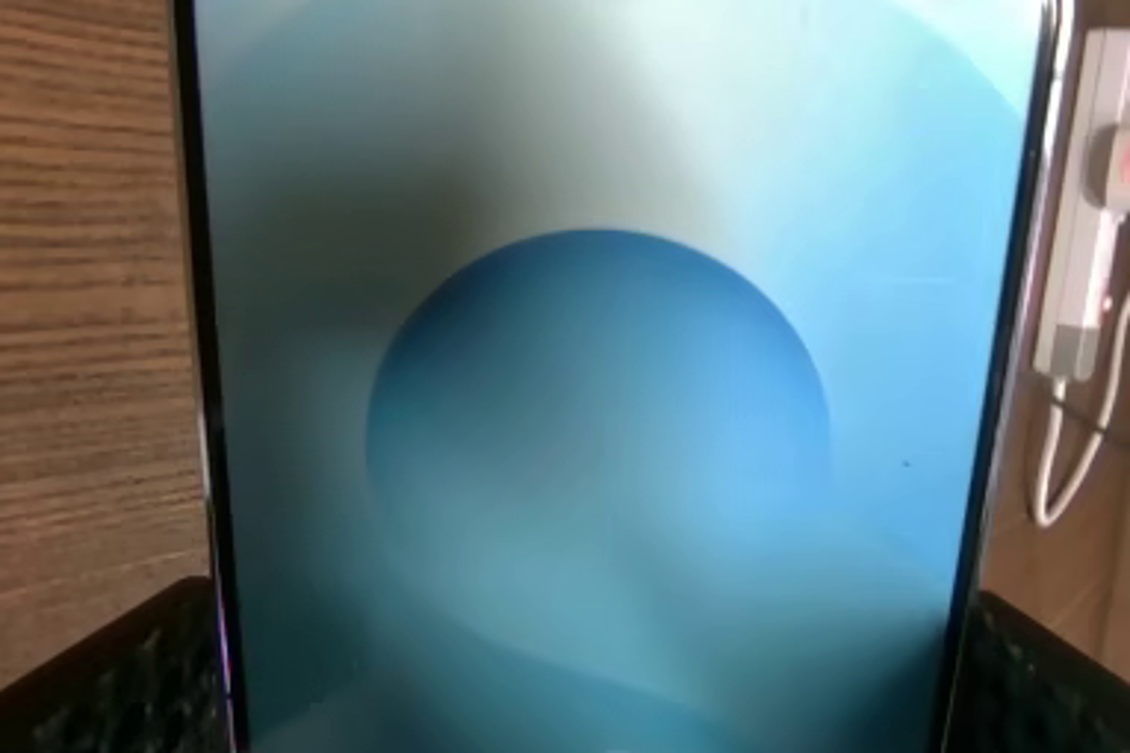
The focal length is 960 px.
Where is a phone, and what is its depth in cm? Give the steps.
Pixel: (615, 137)
Endpoints: (199, 352), (1010, 352)
Size in the image = 1010 − 199 = 811 px
True size ≈ 7.0 cm
Distance = focal length × true size ÷ size in the image = 960 × 7.0 ÷ 811 = 8.3 cm
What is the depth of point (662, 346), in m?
0.081
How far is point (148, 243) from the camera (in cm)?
15.0
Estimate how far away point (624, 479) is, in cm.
8.4
